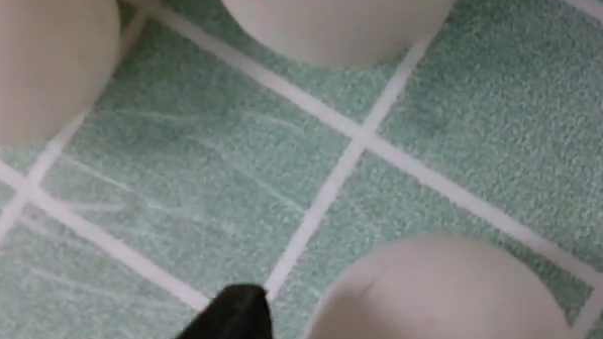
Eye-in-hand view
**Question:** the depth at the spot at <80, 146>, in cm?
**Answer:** Approx. 16.3 centimetres

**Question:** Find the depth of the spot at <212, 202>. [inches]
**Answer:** Approx. 6.1 inches

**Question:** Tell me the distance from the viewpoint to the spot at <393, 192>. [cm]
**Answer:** Approx. 14.6 centimetres

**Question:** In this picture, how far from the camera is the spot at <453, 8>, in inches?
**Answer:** Approx. 5.7 inches

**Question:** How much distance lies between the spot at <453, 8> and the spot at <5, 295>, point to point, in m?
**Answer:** Approx. 0.090 metres

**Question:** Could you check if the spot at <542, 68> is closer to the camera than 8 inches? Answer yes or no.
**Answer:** Yes

